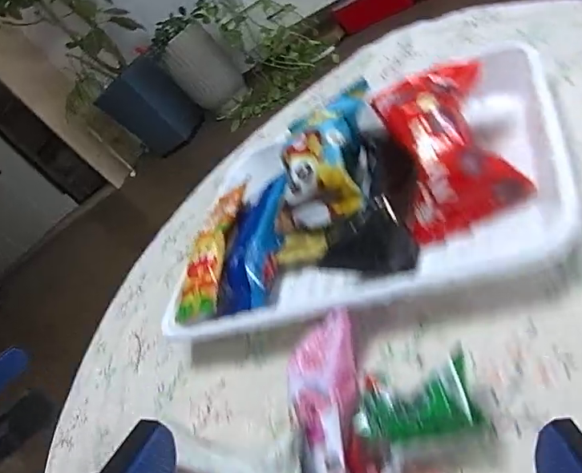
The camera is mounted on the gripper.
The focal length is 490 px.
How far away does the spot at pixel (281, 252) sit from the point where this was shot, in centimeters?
Around 32.3 centimeters.
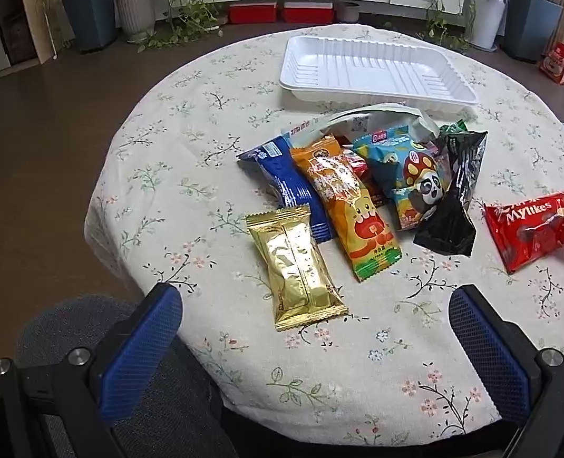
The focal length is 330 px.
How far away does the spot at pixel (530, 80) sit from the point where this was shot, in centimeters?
Around 180.9 centimeters.
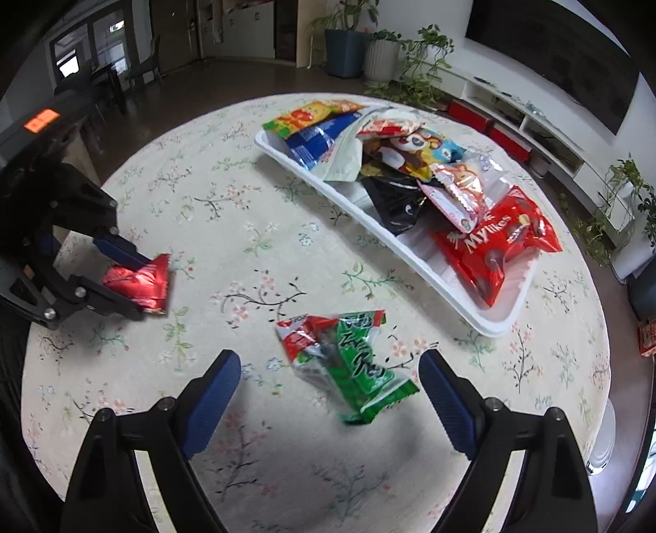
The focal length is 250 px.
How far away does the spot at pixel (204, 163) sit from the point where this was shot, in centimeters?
Around 23.5 centimeters.
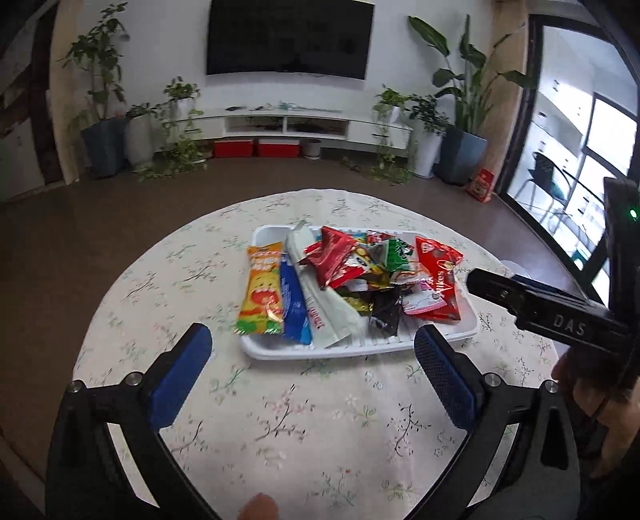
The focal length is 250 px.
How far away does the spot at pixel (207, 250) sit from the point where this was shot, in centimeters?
Around 33.4 centimeters.
